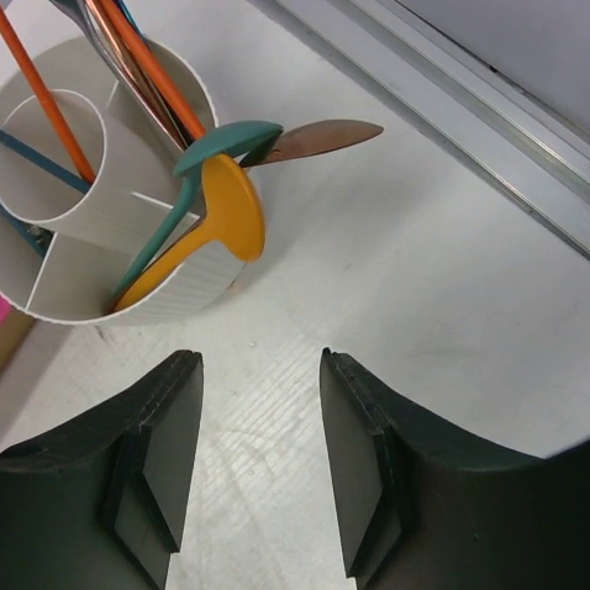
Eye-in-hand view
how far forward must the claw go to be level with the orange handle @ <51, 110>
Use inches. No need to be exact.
about 5 inches
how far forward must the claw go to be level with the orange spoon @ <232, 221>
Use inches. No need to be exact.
about 2 inches
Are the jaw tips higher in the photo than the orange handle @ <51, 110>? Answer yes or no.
no
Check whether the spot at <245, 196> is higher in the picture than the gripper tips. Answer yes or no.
yes
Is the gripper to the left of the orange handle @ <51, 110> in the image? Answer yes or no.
no
